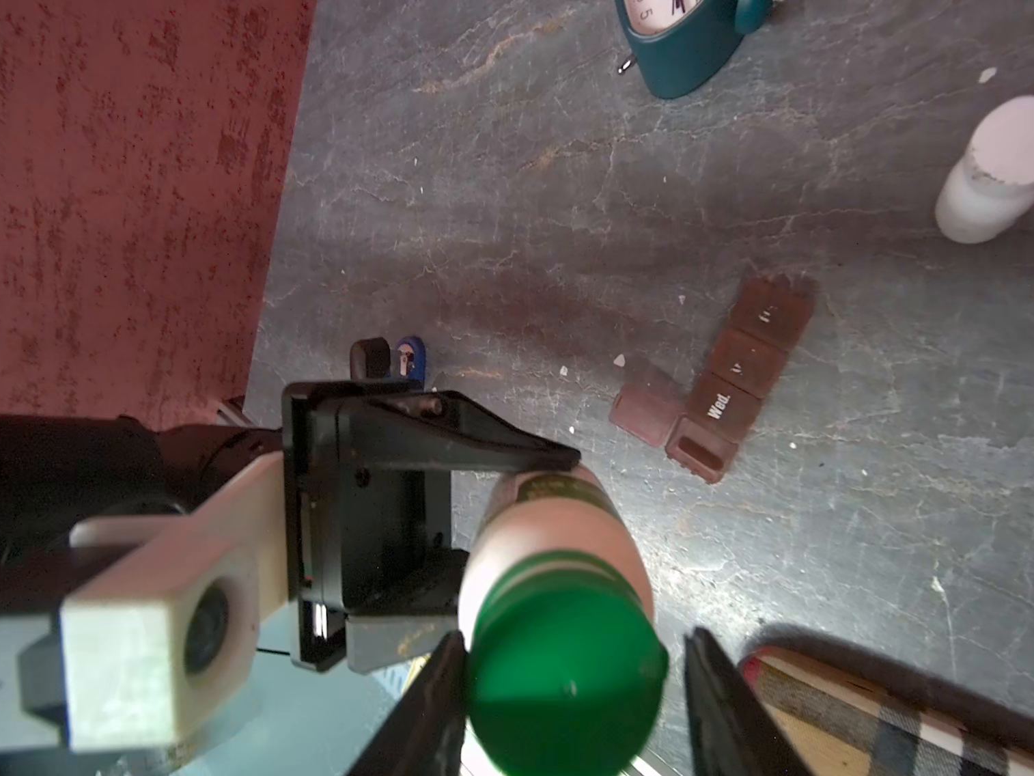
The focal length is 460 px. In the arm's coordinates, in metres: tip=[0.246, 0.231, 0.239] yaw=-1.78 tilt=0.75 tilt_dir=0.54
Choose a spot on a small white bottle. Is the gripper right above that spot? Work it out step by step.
Small white bottle: pixel (1028, 134)
Going straight down, the gripper lands at: (567, 661)
Gap right in the image ≈ 0.110 m
Gap up in the image ≈ 0.146 m
Image right, in the arm's axes = (cos(yaw), sin(yaw)) = (cos(-1.78), sin(-1.78)) = (-0.208, -0.978)
Image up, in the arm's axes = (-sin(yaw), cos(yaw)) = (0.978, -0.208)
Move = gap right · image right + gap up · image up = 0.110 · (-0.208, -0.978) + 0.146 · (0.978, -0.208) = (0.120, -0.138) m
Target = tip + move = (0.246, 0.231) + (0.120, -0.138) = (0.366, 0.093) m
Distance to move = √(0.120² + (-0.138)²) = 0.183 m
Lined up (within 0.02 m)? 0.183 ≥ 0.02, so no
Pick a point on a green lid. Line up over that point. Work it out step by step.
Green lid: pixel (568, 656)
Going straight down, the gripper lands at: (567, 661)
Gap right in the image ≈ 0.006 m
Gap up in the image ≈ 0.006 m
Image right, in the arm's axes = (cos(yaw), sin(yaw)) = (cos(-1.78), sin(-1.78)) = (-0.208, -0.978)
Image up, in the arm's axes = (-sin(yaw), cos(yaw)) = (0.978, -0.208)
Move = gap right · image right + gap up · image up = 0.006 · (-0.208, -0.978) + 0.006 · (0.978, -0.208) = (0.005, -0.007) m
Target = tip + move = (0.246, 0.231) + (0.005, -0.007) = (0.251, 0.224) m
Distance to move = √(0.005² + (-0.007)²) = 0.009 m
Lined up already (within 0.02 m)? 0.009 < 0.02, so yes
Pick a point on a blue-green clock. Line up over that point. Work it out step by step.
Blue-green clock: pixel (682, 35)
Going straight down, the gripper lands at: (567, 661)
Gap right in the image ≈ -0.026 m (as if seen from straight overhead; perspective puts the point's pixel right of the landing spot)
Gap up in the image ≈ 0.254 m
Image right, in the arm's axes = (cos(yaw), sin(yaw)) = (cos(-1.78), sin(-1.78)) = (-0.208, -0.978)
Image up, in the arm's axes = (-sin(yaw), cos(yaw)) = (0.978, -0.208)
Move = gap right · image right + gap up · image up = -0.026 · (-0.208, -0.978) + 0.254 · (0.978, -0.208) = (0.254, -0.027) m
Target = tip + move = (0.246, 0.231) + (0.254, -0.027) = (0.500, 0.204) m
Distance to move = √(0.254² + (-0.027)²) = 0.255 m
Lined up already (within 0.02 m)? 0.255 ≥ 0.02, so no
